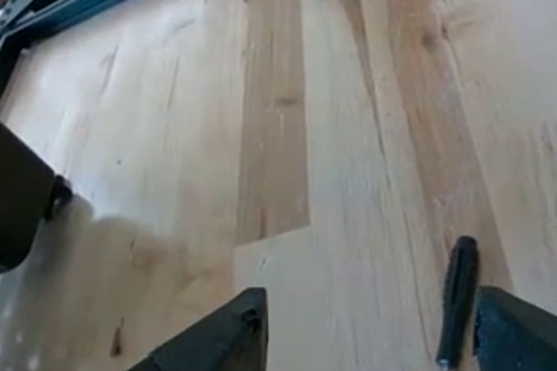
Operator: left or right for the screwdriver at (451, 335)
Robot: right
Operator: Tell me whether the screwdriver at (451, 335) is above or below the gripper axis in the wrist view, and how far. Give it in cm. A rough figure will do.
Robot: 6 down
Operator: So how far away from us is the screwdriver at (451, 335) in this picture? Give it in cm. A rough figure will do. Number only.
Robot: 21
